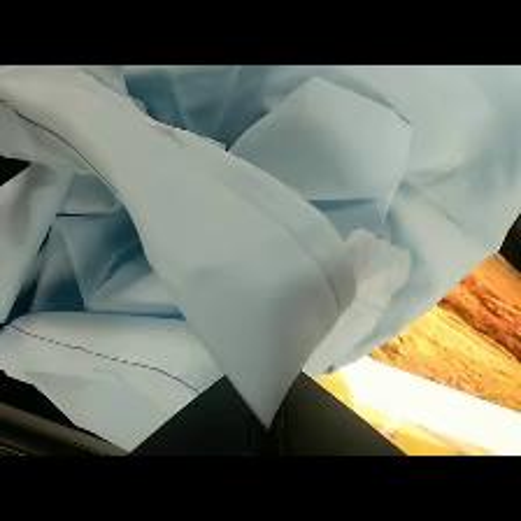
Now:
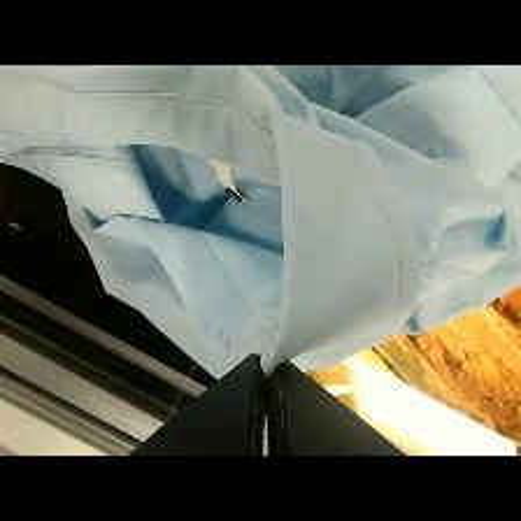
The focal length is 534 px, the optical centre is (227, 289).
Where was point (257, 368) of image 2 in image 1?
on the gripper
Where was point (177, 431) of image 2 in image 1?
on the gripper
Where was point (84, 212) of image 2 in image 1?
out of view
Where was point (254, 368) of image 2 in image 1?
on the gripper
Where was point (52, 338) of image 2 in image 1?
out of view
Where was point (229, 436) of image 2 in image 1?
on the gripper
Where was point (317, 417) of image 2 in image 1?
on the gripper
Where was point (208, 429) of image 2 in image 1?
on the gripper
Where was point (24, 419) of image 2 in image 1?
out of view
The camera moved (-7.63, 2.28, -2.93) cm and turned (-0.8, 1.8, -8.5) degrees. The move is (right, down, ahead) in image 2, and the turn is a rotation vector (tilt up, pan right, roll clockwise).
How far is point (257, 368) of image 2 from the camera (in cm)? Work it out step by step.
Match in image 1: it moves with the camera, so can't triangulate
Estimated depth ≈ 15.3 cm
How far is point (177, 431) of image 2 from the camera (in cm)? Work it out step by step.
Match in image 1: it moves with the camera, so can't triangulate
Estimated depth ≈ 11.1 cm
